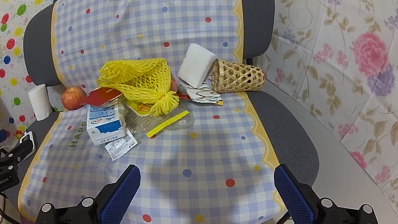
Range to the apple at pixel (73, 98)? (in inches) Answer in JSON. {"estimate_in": 15.2}
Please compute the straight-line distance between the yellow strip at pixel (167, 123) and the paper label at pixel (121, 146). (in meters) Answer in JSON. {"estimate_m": 0.100}
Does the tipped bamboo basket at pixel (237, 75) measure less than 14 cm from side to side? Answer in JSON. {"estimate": true}
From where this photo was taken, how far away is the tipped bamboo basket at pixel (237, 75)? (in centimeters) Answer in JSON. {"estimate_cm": 41.8}
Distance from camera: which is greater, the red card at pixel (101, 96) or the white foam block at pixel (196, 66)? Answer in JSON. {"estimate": "white foam block"}
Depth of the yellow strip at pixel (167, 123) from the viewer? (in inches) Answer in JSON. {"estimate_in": 12.7}
